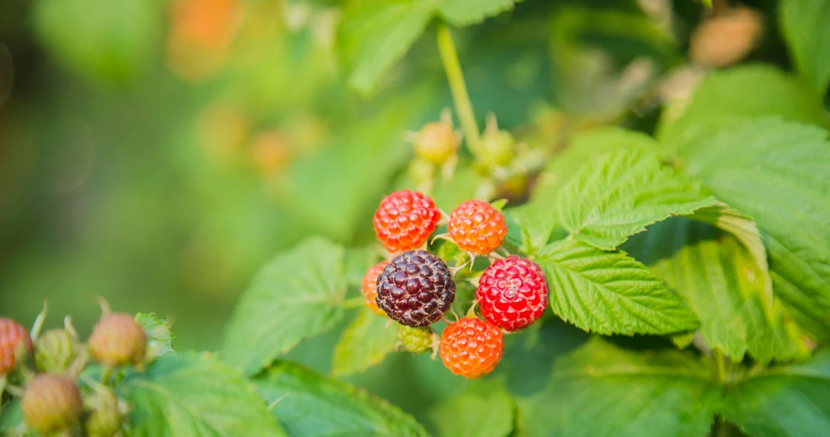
Let me know the depth of the cluster of berries at 436,286.
Answer: The camera is 133 millimeters from the cluster of berries at 436,286.
I'd like the distance from the camera to the raspberry at 415,288.
Answer: Around 131 millimeters.
What's the depth of the green leaf at 610,291 in this frame?
Answer: It's about 141 millimeters away.
